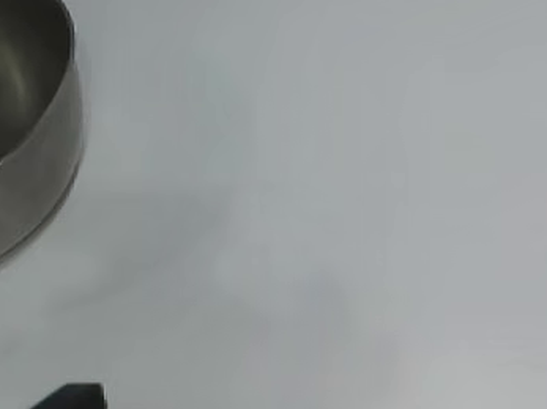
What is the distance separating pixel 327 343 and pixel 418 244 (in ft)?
0.236

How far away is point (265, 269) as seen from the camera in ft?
1.276

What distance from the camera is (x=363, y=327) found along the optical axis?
0.360 meters

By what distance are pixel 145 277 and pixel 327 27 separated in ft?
0.715

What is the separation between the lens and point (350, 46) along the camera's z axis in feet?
1.659

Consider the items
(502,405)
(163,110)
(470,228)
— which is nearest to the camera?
(502,405)

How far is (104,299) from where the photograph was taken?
1.266ft

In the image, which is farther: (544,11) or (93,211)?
(544,11)

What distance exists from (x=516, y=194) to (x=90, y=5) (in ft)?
1.029

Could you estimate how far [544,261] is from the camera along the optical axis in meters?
0.375

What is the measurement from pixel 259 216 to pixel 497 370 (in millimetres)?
143

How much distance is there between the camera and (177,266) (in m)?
0.396

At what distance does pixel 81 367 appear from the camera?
36.2 cm

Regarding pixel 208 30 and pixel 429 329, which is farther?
pixel 208 30

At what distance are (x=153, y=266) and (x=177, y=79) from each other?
14.4cm

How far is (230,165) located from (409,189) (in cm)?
9.7

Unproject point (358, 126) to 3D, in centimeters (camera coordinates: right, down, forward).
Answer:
(4.8, -4.4, 45.4)

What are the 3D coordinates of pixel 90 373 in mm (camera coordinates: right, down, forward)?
(-79, 74, 359)

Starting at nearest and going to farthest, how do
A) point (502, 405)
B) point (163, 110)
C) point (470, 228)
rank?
1. point (502, 405)
2. point (470, 228)
3. point (163, 110)

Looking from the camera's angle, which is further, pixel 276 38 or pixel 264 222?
pixel 276 38

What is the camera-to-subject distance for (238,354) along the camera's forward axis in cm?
35.8

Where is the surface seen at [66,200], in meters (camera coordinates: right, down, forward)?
(-0.106, -0.002, 0.433)

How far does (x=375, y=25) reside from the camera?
518 mm
